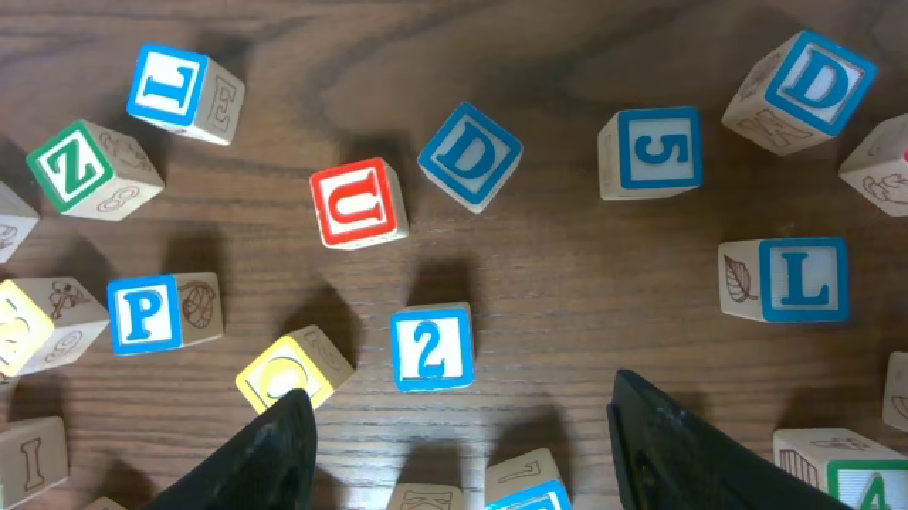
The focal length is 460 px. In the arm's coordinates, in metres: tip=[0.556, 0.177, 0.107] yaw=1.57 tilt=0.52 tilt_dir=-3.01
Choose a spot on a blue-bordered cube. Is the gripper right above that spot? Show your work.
Blue-bordered cube: pixel (430, 327)
Spot straight below the gripper: (464, 364)
Offset right in the image ≈ -0.013 m
Offset up in the image ≈ 0.013 m
Image right, in the arm's axes = (cos(yaw), sin(yaw)) = (cos(1.57), sin(1.57)) = (0.001, 1.000)
Image up, in the arm's axes = (-sin(yaw), cos(yaw)) = (-1.000, 0.001)
Move = offset right × image right + offset up × image up = -0.013 × (0.001, 1.000) + 0.013 × (-1.000, 0.001) = (-0.013, -0.013) m
Target = tip + move = (0.556, 0.177) + (-0.013, -0.013) = (0.543, 0.164) m
Distance to move = √((-0.013)² + (-0.013)²) = 0.018 m
Lined up (within 0.02 m)? 0.018 < 0.02, so yes
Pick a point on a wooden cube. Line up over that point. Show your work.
Wooden cube: pixel (301, 363)
Spot straight below the gripper: (464, 364)
Offset right in the image ≈ -0.063 m
Offset up in the image ≈ -0.001 m
Image right, in the arm's axes = (cos(yaw), sin(yaw)) = (cos(1.57), sin(1.57)) = (0.001, 1.000)
Image up, in the arm's axes = (-sin(yaw), cos(yaw)) = (-1.000, 0.001)
Move = offset right × image right + offset up × image up = -0.063 × (0.001, 1.000) + (-0.001) × (-1.000, 0.001) = (0.001, -0.063) m
Target = tip + move = (0.556, 0.177) + (0.001, -0.063) = (0.557, 0.114) m
Distance to move = √(0.001² + (-0.063)²) = 0.063 m
Lined up before the move (within 0.02 m)? 0.063 ≥ 0.02, so no
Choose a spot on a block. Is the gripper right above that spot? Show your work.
Block: pixel (799, 97)
Spot straight below the gripper: (464, 364)
Offset right in the image ≈ 0.122 m
Offset up in the image ≈ 0.099 m
Image right, in the arm's axes = (cos(yaw), sin(yaw)) = (cos(1.57), sin(1.57)) = (0.001, 1.000)
Image up, in the arm's axes = (-sin(yaw), cos(yaw)) = (-1.000, 0.001)
Move = offset right × image right + offset up × image up = 0.122 × (0.001, 1.000) + 0.099 × (-1.000, 0.001) = (-0.099, 0.122) m
Target = tip + move = (0.556, 0.177) + (-0.099, 0.122) = (0.457, 0.299) m
Distance to move = √((-0.099)² + 0.122²) = 0.157 m
Lined up (within 0.02 m)? 0.157 ≥ 0.02, so no
